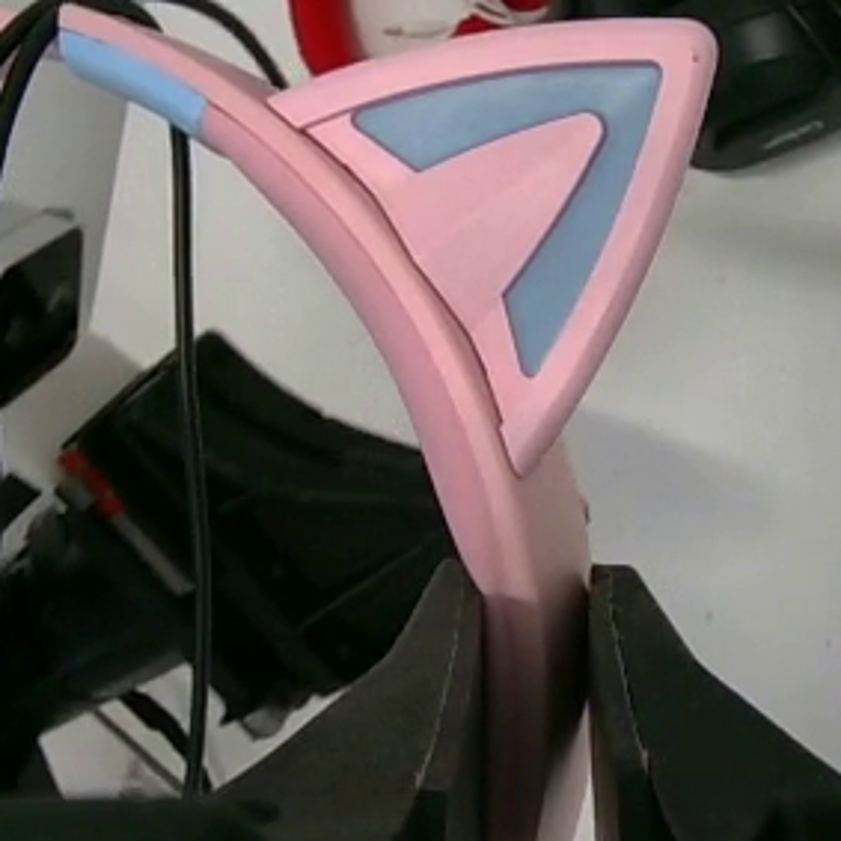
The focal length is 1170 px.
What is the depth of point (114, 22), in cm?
13.8
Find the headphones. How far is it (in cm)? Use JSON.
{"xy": [815, 52], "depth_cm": 36.8}
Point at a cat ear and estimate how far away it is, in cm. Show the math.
Position in the image: (524, 156)
Endpoints: (421, 269), (712, 73)
Size in the image = sqrt((712 - 421)**2 + (269 - 73)**2) = 351 px
Physical size ~ 3.8 cm
Depth = focal length * physical size / size in the image = 1170 * 3.8 / 351 = 12.7 cm
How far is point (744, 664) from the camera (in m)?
0.44
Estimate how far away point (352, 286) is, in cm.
13.2
